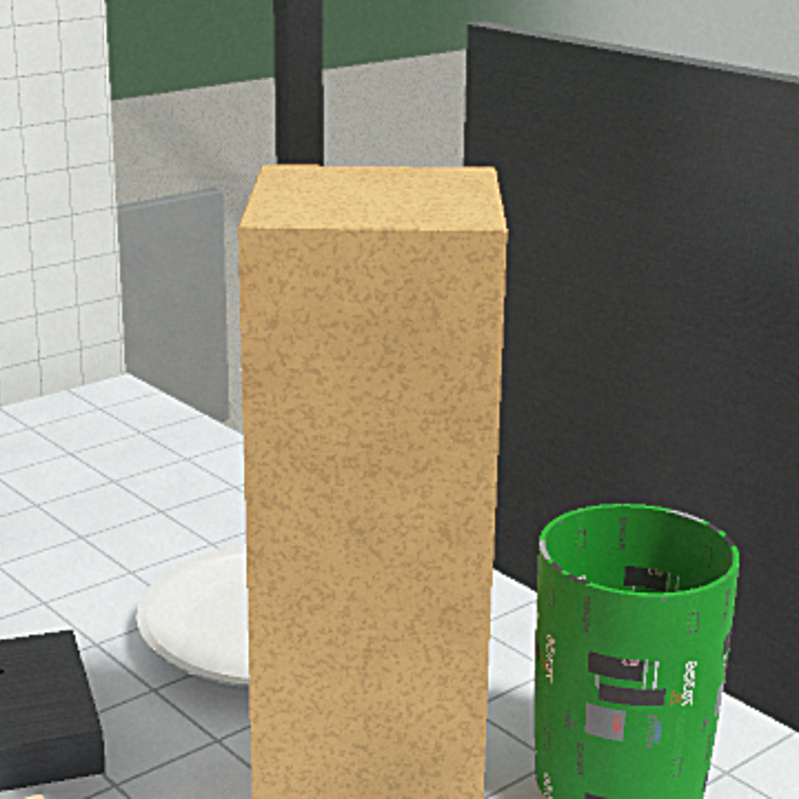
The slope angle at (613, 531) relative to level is 90 deg.
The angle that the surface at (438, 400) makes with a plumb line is 0 deg.
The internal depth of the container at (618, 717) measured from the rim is 10.3 centimetres.
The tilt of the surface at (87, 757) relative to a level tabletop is 90 deg.
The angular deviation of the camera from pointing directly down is 68 deg.
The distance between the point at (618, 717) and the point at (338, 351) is 19.6 centimetres.
